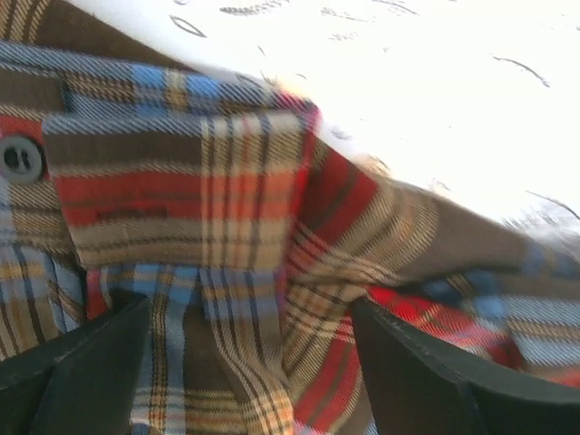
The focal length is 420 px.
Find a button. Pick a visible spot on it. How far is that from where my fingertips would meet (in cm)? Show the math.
Where the fingertips would meet: at (249, 307), depth ≈ 14.9 cm
Button: at (18, 153), depth ≈ 11.3 cm
Ahead = object depth - fingertip depth = 11.3 - 14.9 = -3.6 cm
Right of the fingertips ≈ -6.3 cm
Down from the fingertips ≈ -4.7 cm
Distance = √(ahead² + right² + down²) = √((-3.6)² + (-6.3)² + (-4.7)²) = 8.6 cm
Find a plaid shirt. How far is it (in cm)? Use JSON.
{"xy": [192, 192], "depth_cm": 11.5}
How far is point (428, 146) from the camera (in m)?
0.13
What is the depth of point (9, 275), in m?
0.13
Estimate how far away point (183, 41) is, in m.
0.11
